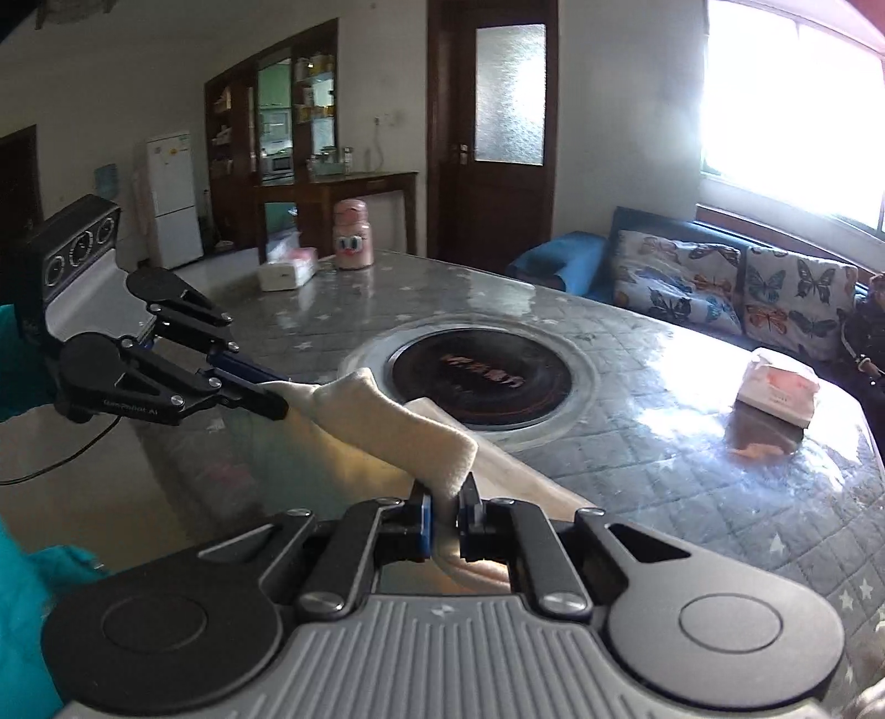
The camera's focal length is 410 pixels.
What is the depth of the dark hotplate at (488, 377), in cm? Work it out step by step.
Physical size ≈ 22.5 cm
Edge pixels: (390, 370), (571, 384)
Size in the image = √((571 − 390)² + (384 − 370)²) = 182 px
Distance from the camera = focal length × physical size ÷ size in the image = 410 × 22.5 ÷ 182 = 50.7 cm
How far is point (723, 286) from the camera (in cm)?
151.2
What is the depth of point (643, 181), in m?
1.746
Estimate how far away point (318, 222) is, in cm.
221.2
